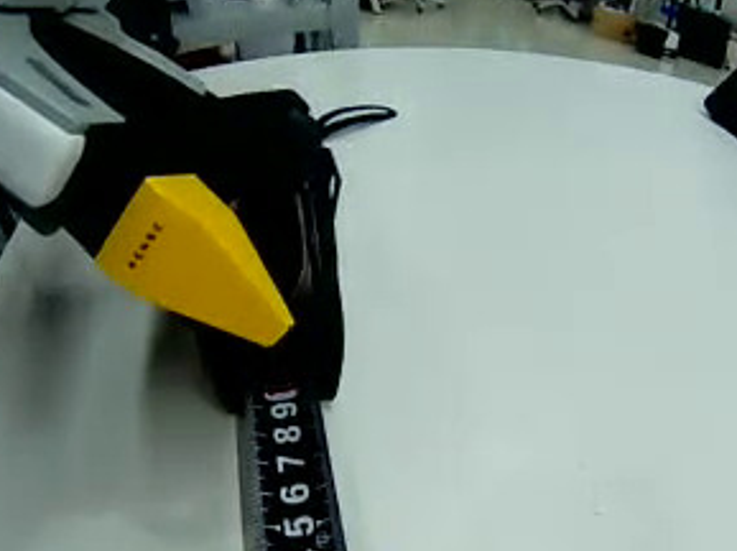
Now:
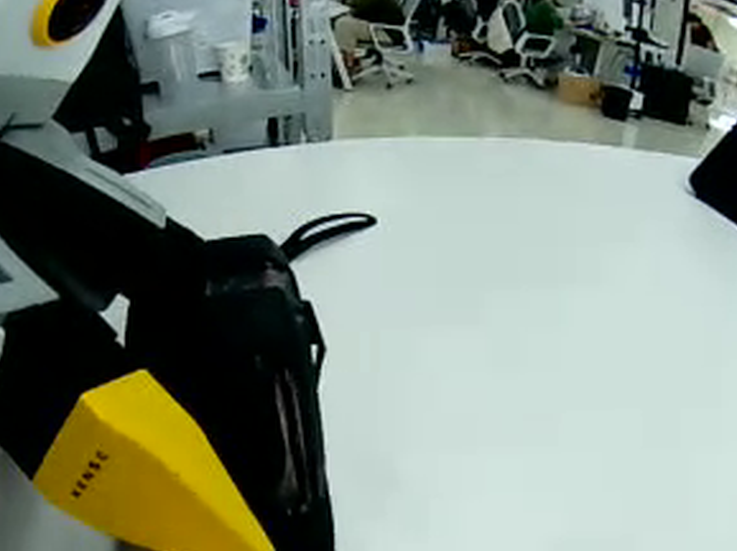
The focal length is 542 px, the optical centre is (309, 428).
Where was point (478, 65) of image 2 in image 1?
out of view
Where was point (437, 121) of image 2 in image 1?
[468, 46]
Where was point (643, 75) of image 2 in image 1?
[680, 16]
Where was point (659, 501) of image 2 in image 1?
[657, 368]
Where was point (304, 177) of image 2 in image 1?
[330, 78]
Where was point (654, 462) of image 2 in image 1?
[653, 335]
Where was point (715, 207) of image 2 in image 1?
[730, 131]
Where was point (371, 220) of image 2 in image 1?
[391, 113]
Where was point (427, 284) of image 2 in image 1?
[444, 171]
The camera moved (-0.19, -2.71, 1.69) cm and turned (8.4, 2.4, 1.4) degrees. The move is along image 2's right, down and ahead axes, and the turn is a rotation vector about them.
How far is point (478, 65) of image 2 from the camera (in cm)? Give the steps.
Match in image 1: out of view, so can't triangulate
Estimated depth: about 404.9 cm
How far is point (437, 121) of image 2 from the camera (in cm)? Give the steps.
Match in image 1: (468, 46)
Lens distortion: too large to triangulate
Estimated depth: about 290.3 cm
